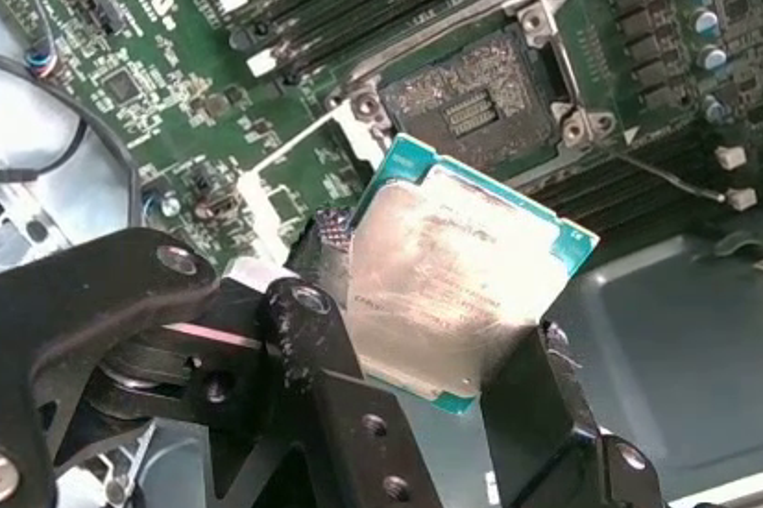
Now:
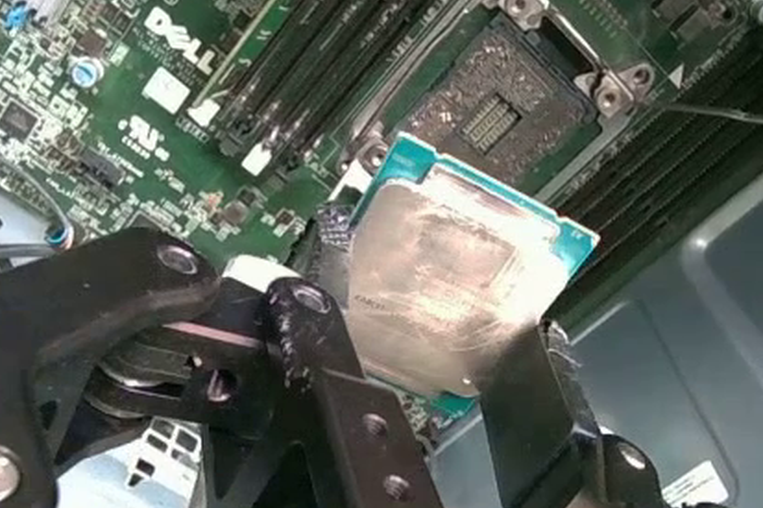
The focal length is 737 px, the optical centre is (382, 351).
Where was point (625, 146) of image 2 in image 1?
[570, 176]
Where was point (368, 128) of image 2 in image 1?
[367, 76]
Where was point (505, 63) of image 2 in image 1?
[502, 67]
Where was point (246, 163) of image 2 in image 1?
[251, 62]
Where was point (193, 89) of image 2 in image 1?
out of view
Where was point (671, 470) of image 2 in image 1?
hidden
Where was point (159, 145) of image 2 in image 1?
[170, 13]
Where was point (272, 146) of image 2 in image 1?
[278, 57]
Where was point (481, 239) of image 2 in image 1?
moved
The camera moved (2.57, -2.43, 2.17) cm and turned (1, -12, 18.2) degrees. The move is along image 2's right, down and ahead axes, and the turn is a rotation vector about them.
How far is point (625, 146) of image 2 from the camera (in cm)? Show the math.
Match in image 1: (570, 176)
Lens distortion: small
With the camera's turn undone = (570, 176) rotated by (-1, 12, -18.2) degrees = (673, 99)
Shift in x = 673 − 625 = 48 px
Pixels from centre = 673 − 382 = 291 px
Depth = (focal length × move right − pixels from centre × move ahead) / shift = (737 × 2.57 − 291 × 2.17) / 48 = (1894.09 − 631.47) / 48 = 1262.62 / 48 = 26.3 cm
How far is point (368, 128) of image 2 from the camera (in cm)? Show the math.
Match in image 1: (367, 76)
Lens distortion: small
With the camera's turn undone = (367, 76) rotated by (-1, 12, -18.2) degrees = (436, 83)
Shift in x = 436 − 368 = 68 px
Pixels from centre = 436 − 382 = 54 px
Depth = (focal length × move right − pixels from centre × move ahead) / shift = (737 × 2.57 − 54 × 2.17) / 68 = (1894.09 − 117.18) / 68 = 1776.91 / 68 = 26.1 cm
